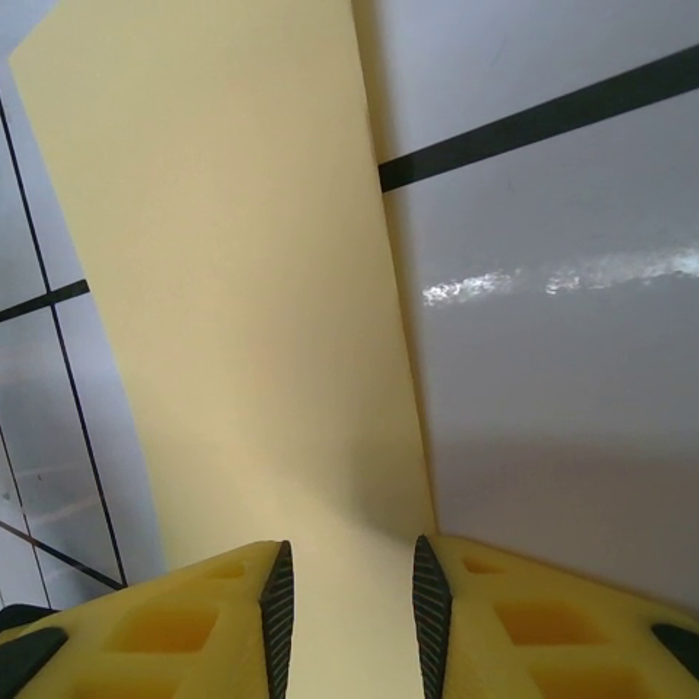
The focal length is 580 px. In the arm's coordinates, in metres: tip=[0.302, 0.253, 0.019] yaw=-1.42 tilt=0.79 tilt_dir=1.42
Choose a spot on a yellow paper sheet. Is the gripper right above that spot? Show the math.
Yellow paper sheet: at (203, 130)
Going straight down, the gripper lands at: (389, 546)
Offset right in the image ~ -0.042 m
Offset up in the image ~ 0.071 m
Image right, in the arm's axes = (cos(yaw), sin(yaw)) = (cos(-1.42), sin(-1.42)) = (0.150, -0.989)
Image up, in the arm's axes = (-sin(yaw), cos(yaw)) = (0.989, 0.150)
Move = offset right * image right + offset up * image up = -0.042 * (0.150, -0.989) + 0.071 * (0.989, 0.150) = (0.064, 0.052) m
Target = tip + move = (0.302, 0.253) + (0.064, 0.052) = (0.366, 0.305) m
Distance to move = sqrt(0.064**2 + 0.052**2) = 0.082 m
Lined up (within 0.02 m)? 0.082 >= 0.02, so no
